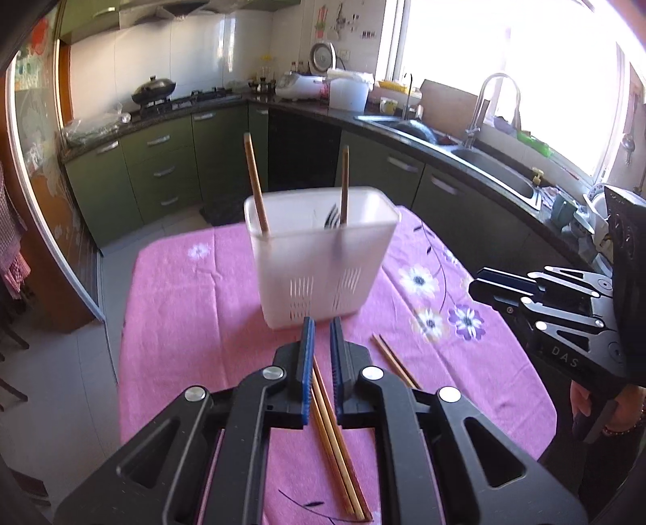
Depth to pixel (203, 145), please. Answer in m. about 1.373 meters
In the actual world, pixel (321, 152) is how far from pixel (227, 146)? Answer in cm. about 81.9 centimeters
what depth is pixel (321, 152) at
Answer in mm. about 1085 millimeters
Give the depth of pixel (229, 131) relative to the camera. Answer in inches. about 55.9 inches
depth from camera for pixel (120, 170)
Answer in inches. about 41.3 inches
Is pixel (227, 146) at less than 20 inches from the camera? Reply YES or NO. NO
